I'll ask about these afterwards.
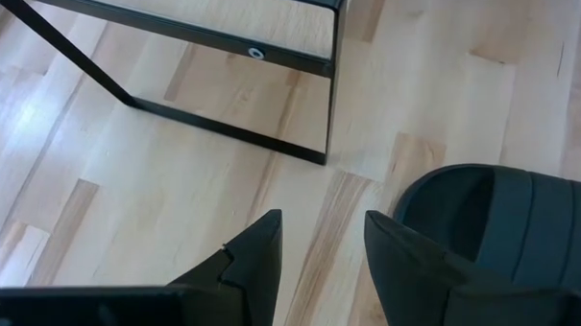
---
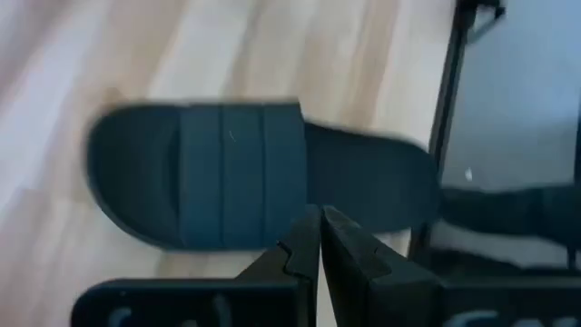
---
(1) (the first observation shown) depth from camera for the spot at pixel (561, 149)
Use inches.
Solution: 10.1 inches
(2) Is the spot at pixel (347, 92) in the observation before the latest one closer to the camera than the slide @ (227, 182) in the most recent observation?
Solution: No
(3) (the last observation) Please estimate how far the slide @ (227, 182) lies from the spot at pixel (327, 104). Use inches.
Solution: 4.9 inches
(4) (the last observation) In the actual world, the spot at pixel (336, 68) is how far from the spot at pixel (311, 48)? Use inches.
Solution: 1.0 inches
